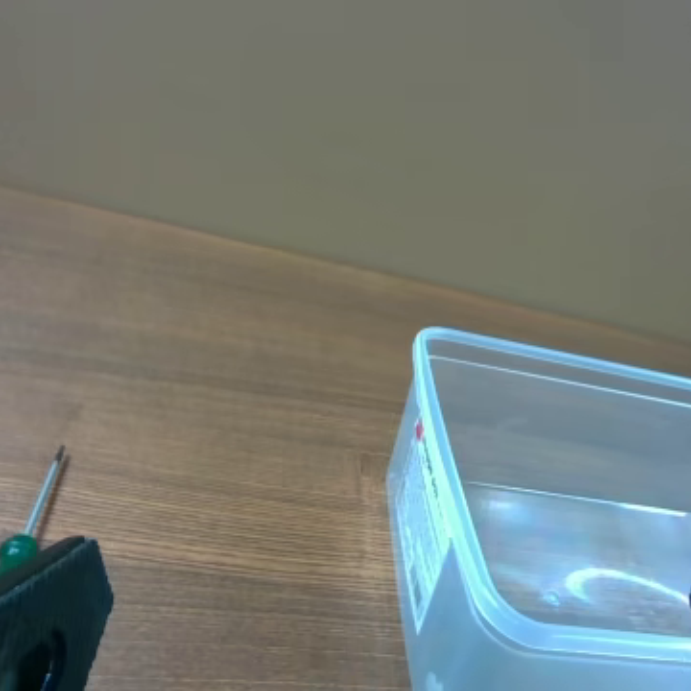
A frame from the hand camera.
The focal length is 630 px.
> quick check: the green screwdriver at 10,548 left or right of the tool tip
left
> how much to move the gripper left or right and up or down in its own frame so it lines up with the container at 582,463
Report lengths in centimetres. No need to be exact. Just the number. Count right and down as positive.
[11, 17]
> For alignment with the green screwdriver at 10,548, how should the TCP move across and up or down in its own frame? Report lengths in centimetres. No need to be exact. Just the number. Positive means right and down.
[-16, 12]
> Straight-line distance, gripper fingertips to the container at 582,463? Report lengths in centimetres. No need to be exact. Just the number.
32
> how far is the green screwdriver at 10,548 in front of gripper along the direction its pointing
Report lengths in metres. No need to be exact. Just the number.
0.12
